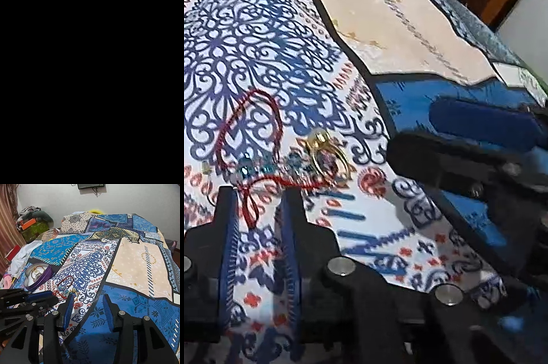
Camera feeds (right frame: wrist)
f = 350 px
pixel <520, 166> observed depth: 0.104 m
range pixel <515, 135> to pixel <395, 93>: 0.071 m
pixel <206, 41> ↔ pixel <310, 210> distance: 0.095 m
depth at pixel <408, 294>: 0.084 m
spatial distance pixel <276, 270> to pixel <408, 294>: 0.046 m
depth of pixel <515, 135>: 0.151 m
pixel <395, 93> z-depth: 0.187 m
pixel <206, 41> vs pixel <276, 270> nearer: pixel <276, 270>
